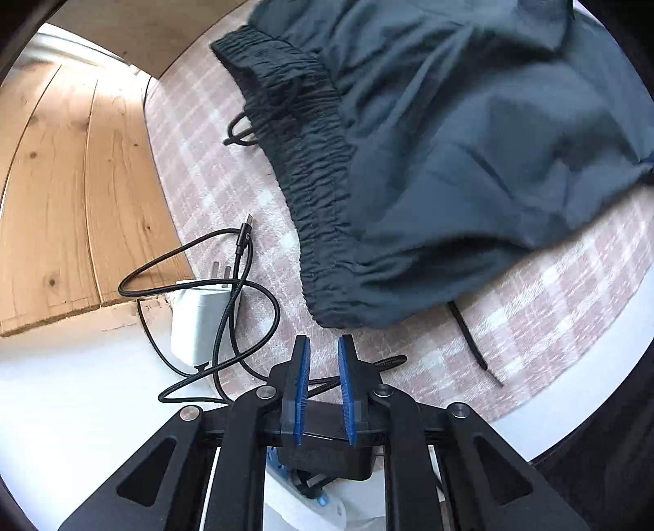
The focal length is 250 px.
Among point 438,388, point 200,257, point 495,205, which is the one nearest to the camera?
point 495,205

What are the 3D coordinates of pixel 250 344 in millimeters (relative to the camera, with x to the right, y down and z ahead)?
(-66, 61, 218)

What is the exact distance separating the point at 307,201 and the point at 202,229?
0.125m

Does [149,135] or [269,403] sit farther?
[149,135]

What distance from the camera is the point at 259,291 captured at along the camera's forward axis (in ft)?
0.689

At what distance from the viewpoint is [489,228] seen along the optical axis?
12.2 centimetres

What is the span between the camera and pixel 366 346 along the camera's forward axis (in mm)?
182

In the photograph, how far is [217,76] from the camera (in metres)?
0.220

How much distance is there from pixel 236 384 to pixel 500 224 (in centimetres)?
26.2

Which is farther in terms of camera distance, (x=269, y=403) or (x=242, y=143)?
(x=242, y=143)

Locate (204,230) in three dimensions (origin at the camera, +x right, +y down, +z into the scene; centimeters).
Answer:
(-11.7, -4.6, 22.7)

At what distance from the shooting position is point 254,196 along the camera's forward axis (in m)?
0.206

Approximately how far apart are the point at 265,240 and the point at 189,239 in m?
0.096

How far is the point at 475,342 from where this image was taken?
154 millimetres

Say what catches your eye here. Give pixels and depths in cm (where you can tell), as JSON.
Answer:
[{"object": "round white table", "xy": [82, 388]}, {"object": "black drawstring", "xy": [472, 343], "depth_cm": 15.5}, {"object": "looped black cable", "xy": [229, 286]}, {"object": "pink plaid cloth", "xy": [213, 176], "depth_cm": 22.1}, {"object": "white charger", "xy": [196, 323]}, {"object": "wooden floor", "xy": [61, 184]}]

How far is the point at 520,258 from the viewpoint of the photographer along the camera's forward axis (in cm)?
13.4

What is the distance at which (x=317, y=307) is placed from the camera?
0.162 meters

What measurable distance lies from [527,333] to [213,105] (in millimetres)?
378
